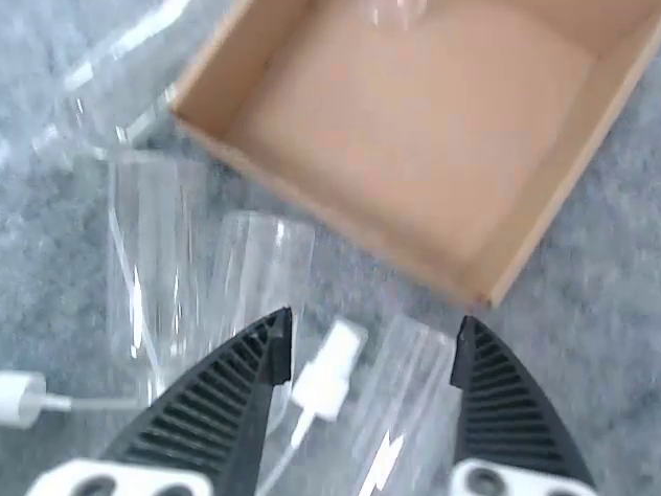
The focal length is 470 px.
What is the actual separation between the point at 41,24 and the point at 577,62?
11.72 inches

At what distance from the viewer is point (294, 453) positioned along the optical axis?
229 mm

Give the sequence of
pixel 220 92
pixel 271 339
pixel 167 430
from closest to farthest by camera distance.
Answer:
pixel 167 430 → pixel 271 339 → pixel 220 92

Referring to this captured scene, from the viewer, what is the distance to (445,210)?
24.2cm

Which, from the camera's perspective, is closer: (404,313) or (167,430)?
(167,430)

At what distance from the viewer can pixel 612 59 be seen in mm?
227

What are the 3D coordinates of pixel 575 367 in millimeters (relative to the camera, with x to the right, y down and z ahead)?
(121, 59, 231)

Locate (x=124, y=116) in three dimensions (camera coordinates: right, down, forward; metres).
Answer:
(-0.111, -0.071, 0.258)

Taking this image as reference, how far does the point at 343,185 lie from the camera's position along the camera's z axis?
24.6cm

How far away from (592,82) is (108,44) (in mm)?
259

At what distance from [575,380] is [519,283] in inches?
2.12

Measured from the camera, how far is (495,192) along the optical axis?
243mm

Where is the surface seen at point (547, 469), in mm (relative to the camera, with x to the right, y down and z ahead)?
(37, 38, 80)

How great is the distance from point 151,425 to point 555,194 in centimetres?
16.7

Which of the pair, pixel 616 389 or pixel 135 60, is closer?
pixel 616 389

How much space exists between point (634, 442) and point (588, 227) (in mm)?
106

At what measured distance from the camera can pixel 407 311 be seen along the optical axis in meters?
0.238

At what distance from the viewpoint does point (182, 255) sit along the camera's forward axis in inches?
9.62

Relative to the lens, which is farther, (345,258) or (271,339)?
(345,258)

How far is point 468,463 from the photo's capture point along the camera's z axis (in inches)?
3.00

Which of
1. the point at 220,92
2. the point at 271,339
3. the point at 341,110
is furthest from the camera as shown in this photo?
the point at 341,110

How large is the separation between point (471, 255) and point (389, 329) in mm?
56

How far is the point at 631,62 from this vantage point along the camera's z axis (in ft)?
0.660
